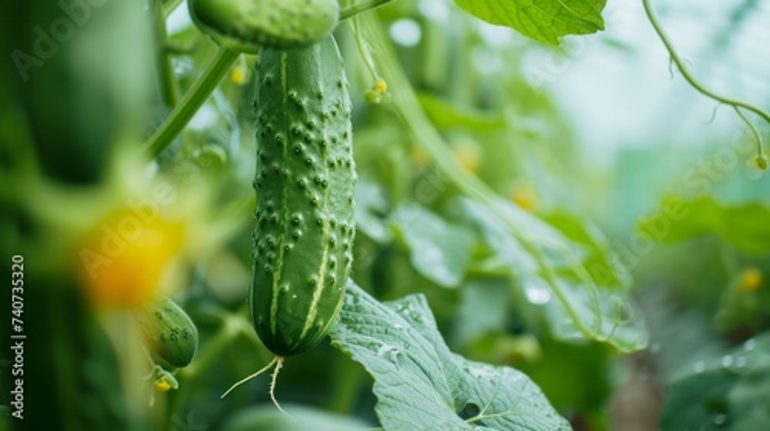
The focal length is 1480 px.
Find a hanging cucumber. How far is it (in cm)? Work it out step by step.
Position in the image: (302, 199)
Edges: (271, 393), (311, 45)
Span in the image = √((311 - 271)² + (393 - 45)²) = 350 px
True span ≈ 13.0 cm
Distance = focal length · true span / span in the image = 1480 · 13.0 / 350 = 55.0 cm
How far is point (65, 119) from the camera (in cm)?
64.4
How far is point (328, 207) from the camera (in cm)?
55.2
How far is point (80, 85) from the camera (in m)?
0.65
